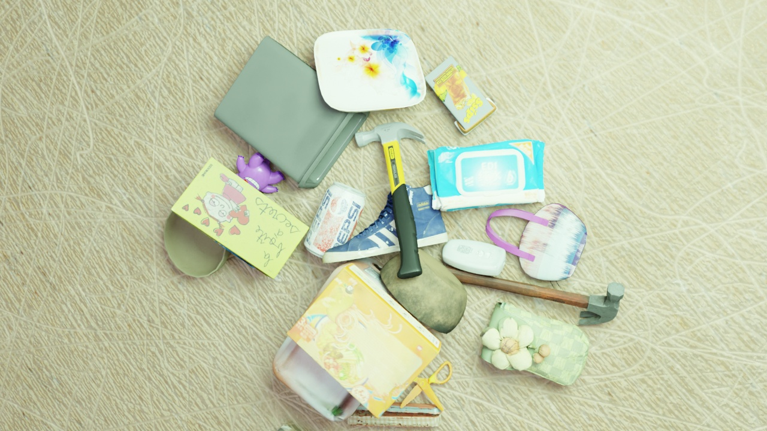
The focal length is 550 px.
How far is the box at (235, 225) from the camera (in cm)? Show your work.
Opposite edges: (177, 199), (278, 273)
Physical size across the line of sight: about 23.0 cm
Size in the image = sqrt((278 - 177)^2 + (273 - 199)^2) = 125 px
Distance = focal length * physical size / size in the image = 550 * 23.0 / 125 = 101.2 cm
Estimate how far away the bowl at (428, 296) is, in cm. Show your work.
Opposite edges: (390, 258), (459, 323)
Physical size across the line of sight: about 16.2 cm
Size in the image = sqrt((459 - 390)^2 + (323 - 258)^2) = 95 px
Distance = focal length * physical size / size in the image = 550 * 16.2 / 95 = 93.8 cm
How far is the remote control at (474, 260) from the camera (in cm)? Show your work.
Opposite edges: (442, 249), (505, 263)
Physical size across the line of sight: about 11.6 cm
Size in the image = sqrt((505 - 442)^2 + (263 - 249)^2) = 65 px
Distance = focal length * physical size / size in the image = 550 * 11.6 / 65 = 98.2 cm
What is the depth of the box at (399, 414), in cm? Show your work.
Opposite edges: (347, 419), (440, 418)
Physical size across the line of sight: about 17.8 cm
Size in the image = sqrt((440 - 347)^2 + (419 - 418)^2) = 93 px
Distance = focal length * physical size / size in the image = 550 * 17.8 / 93 = 105.3 cm
